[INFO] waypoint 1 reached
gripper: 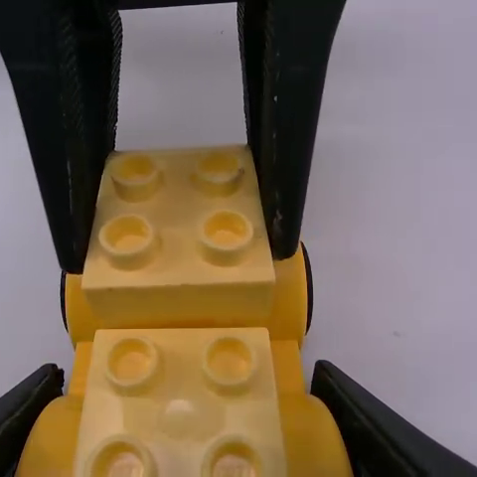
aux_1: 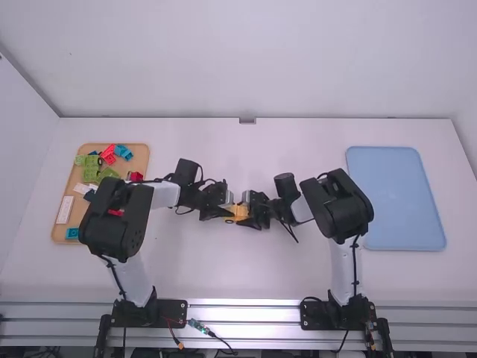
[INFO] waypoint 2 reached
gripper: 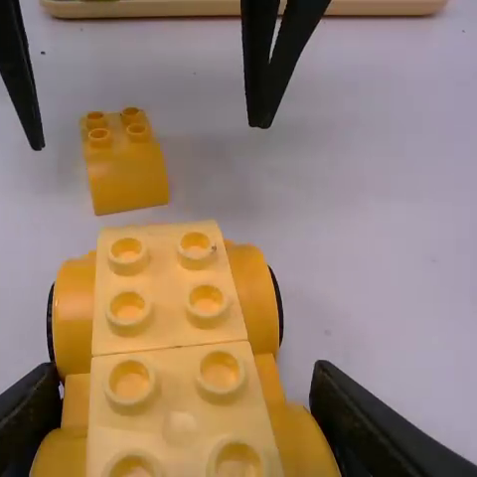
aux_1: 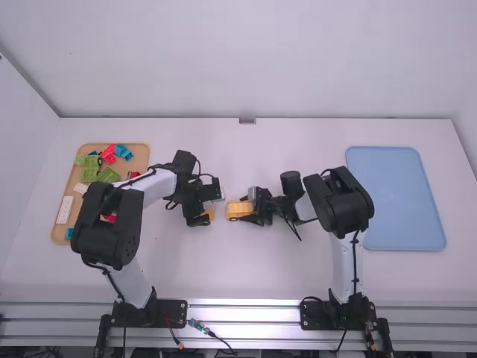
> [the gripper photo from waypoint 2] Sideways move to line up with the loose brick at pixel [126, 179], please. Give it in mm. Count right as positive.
-25
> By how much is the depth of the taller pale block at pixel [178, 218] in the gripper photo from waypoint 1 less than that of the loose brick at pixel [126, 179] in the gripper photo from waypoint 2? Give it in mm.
87
